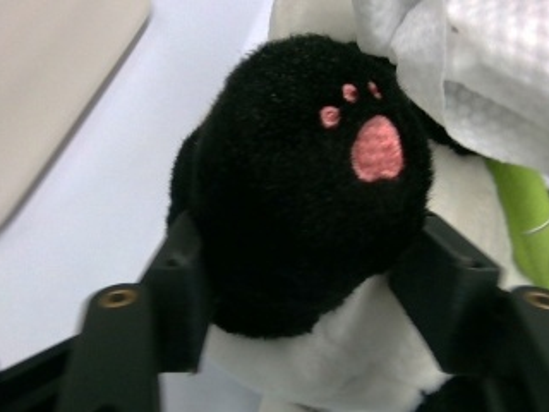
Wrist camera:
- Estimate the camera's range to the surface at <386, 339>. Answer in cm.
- 10 cm.
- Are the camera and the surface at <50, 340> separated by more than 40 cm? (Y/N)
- N.
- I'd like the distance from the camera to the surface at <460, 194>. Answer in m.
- 0.13 m.
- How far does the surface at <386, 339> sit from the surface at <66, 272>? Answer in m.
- 0.18 m.
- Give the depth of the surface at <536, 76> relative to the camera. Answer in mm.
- 83 mm.
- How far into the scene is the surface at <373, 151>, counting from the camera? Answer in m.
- 0.07 m.
